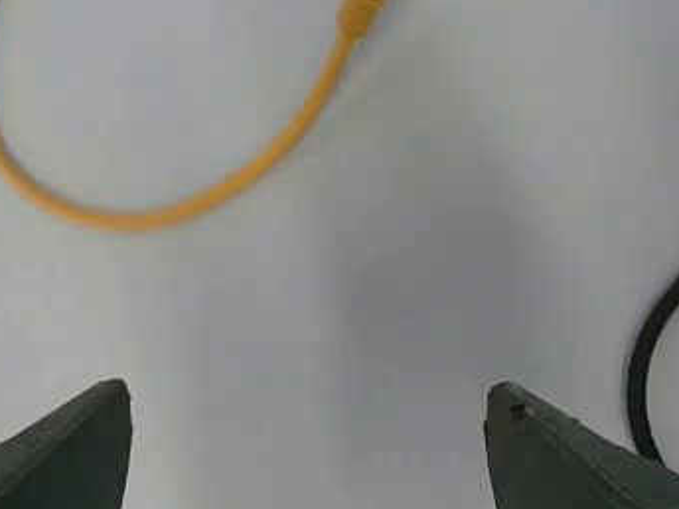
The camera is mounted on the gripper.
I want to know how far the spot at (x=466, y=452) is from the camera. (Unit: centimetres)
Depth: 23.1cm.
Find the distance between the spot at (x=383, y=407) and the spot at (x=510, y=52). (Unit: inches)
Straight line: 4.6in.
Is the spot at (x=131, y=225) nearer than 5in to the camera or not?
no
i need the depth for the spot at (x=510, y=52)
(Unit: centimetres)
It's about 24.7cm away.
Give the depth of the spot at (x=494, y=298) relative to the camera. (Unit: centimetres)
Roughly 23.6cm.
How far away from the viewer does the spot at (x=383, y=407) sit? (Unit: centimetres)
Maybe 24.2cm.
